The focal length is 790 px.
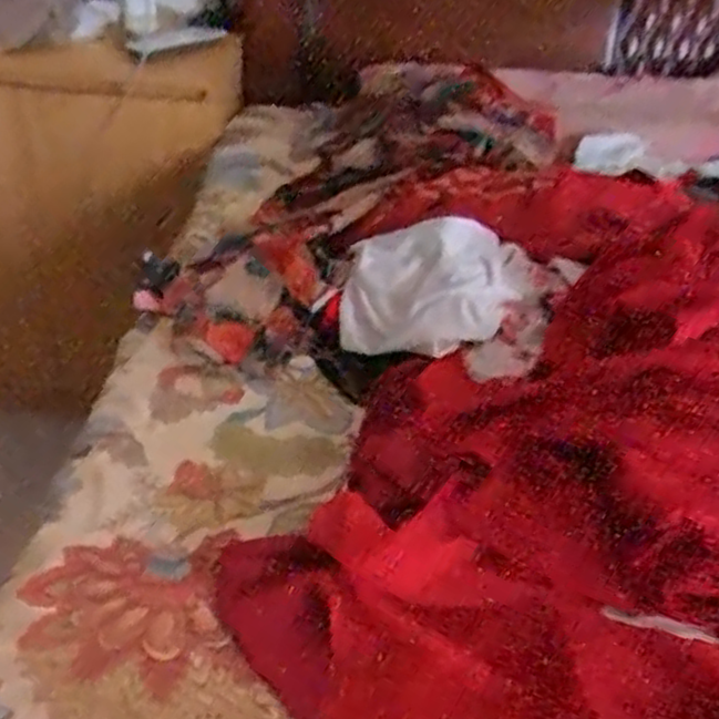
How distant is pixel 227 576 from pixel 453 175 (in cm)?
55.1

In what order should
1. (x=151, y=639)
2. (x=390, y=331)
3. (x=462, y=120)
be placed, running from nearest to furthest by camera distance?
(x=151, y=639), (x=390, y=331), (x=462, y=120)

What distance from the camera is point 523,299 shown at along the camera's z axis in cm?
71.5

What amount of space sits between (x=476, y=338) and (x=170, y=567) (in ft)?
1.08

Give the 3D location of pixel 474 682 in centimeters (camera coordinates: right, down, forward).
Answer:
(6.7, 18.9, 46.3)

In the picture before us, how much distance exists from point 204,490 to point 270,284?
0.25 metres

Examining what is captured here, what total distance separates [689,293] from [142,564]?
544 mm

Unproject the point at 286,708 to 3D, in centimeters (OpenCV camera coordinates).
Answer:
(-4.4, 20.8, 47.3)

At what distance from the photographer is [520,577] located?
512mm

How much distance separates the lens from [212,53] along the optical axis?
4.176 ft

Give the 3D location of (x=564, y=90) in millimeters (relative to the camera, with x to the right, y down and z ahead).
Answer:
(315, -414, 1224)

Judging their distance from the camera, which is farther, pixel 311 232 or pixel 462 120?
pixel 462 120

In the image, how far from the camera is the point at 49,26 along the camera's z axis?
1.30 m

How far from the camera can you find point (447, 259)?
71.6 cm

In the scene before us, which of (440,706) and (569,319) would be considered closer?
(440,706)

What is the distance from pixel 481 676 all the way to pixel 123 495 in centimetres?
29.8

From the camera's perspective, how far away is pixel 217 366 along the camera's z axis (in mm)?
726

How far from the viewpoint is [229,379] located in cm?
71.7

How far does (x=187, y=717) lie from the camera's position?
1.508 feet

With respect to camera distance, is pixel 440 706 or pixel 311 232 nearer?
pixel 440 706

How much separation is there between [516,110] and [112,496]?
2.186ft

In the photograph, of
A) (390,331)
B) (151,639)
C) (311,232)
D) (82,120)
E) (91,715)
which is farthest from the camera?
(82,120)

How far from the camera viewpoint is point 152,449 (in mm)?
647
